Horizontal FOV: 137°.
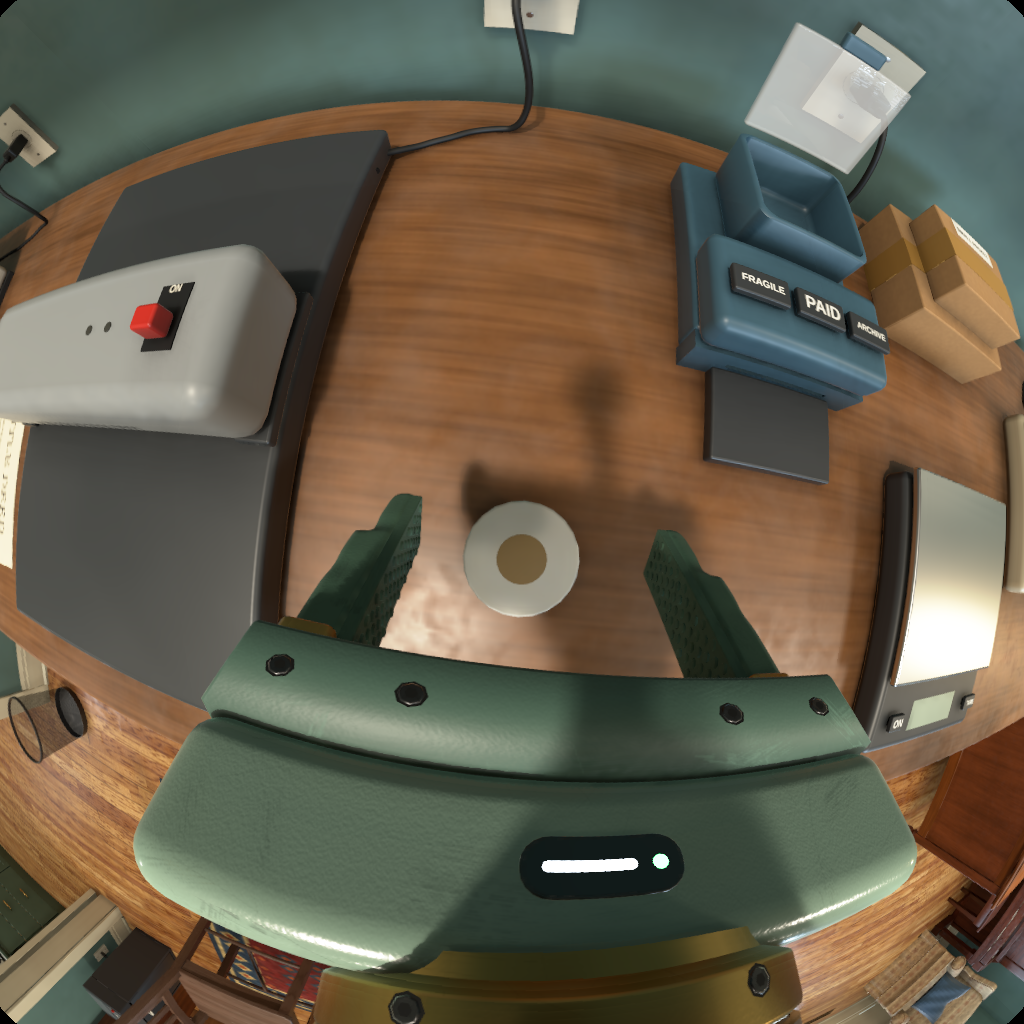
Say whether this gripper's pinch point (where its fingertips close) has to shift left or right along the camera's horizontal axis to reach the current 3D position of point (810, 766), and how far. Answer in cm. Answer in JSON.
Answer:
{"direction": "right", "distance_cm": 3.7}

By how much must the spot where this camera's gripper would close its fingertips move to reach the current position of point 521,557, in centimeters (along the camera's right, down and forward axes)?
(-0.5, 1.3, 5.0)

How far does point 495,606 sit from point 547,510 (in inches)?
2.05

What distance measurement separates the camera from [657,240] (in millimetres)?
252

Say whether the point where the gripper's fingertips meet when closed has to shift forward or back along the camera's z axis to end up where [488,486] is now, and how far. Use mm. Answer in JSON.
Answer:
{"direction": "forward", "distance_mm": 86}

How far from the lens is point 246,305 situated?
0.150 metres

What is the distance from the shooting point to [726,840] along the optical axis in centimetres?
3.7

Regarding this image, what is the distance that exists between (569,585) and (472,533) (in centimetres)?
5.3

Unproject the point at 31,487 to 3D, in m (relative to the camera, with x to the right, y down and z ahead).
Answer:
(-0.401, -0.020, 0.194)

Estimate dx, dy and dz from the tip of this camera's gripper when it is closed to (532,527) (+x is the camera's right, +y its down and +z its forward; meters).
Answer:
(0.000, -0.002, 0.051)

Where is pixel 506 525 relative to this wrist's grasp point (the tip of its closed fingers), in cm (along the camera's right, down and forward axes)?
(-1.2, -0.3, 5.1)

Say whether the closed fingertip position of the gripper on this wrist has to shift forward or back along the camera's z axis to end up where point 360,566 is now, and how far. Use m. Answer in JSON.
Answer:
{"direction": "back", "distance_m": 0.050}

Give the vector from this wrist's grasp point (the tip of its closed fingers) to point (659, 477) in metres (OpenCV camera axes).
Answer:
(0.077, -0.029, 0.090)

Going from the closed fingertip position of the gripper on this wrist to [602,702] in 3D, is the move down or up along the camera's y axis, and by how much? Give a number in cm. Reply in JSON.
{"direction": "down", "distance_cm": 2.0}

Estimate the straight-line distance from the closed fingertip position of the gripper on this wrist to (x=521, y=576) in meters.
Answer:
0.054

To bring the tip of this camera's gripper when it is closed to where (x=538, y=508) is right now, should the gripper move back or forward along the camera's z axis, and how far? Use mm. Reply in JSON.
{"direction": "forward", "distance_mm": 51}

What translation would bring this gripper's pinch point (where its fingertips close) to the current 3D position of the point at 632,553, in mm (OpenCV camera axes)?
(60, 15, 87)

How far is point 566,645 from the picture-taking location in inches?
9.27

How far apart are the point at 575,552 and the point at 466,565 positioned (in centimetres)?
5.2

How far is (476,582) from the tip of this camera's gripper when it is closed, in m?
0.060
